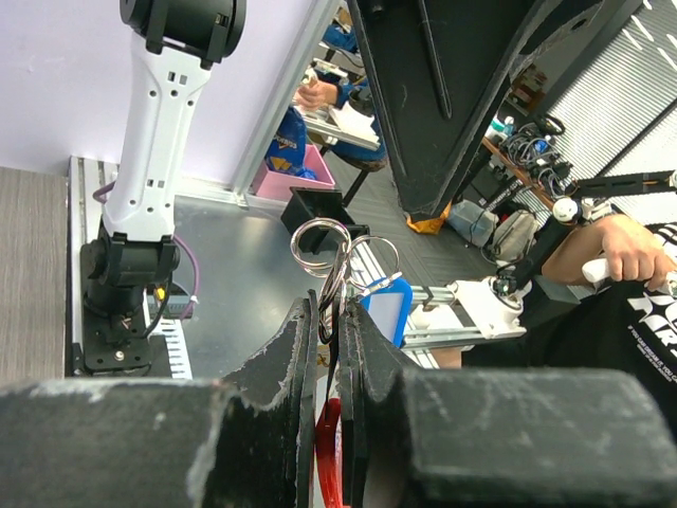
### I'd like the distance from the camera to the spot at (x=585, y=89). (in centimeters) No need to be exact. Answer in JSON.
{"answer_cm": 386}

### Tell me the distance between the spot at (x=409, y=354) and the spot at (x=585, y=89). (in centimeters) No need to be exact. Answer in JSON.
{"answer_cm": 416}

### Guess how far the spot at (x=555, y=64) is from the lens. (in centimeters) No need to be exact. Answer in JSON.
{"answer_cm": 419}

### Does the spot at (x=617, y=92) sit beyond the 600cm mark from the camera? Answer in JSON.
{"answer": false}

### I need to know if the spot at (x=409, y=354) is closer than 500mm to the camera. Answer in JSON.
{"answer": false}

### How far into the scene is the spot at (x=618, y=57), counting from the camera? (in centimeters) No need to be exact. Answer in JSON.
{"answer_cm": 367}

